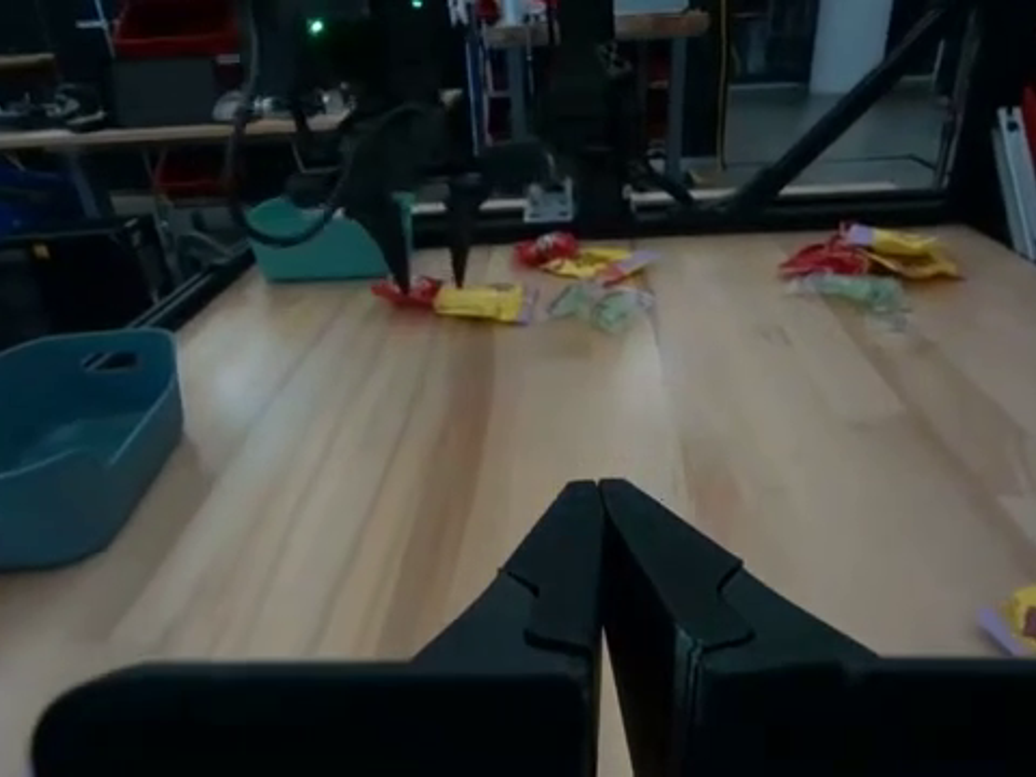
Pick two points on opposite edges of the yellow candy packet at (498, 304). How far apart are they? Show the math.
Actual size ≈ 8.2 cm
Edge pixels: (434, 304), (534, 304)
Size in pixels = 534 - 434 = 100 px
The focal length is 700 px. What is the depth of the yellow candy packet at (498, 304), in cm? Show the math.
Depth = focal length × actual size / size in pixels = 700 × 8.2 / 100 = 57.4 cm
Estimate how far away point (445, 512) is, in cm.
34.6
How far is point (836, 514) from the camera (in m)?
0.327
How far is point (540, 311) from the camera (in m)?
0.563
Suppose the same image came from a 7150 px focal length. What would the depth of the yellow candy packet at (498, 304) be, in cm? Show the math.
Depth = focal length × actual size / size in pixels = 7150 × 8.2 / 100 = 586.3 cm
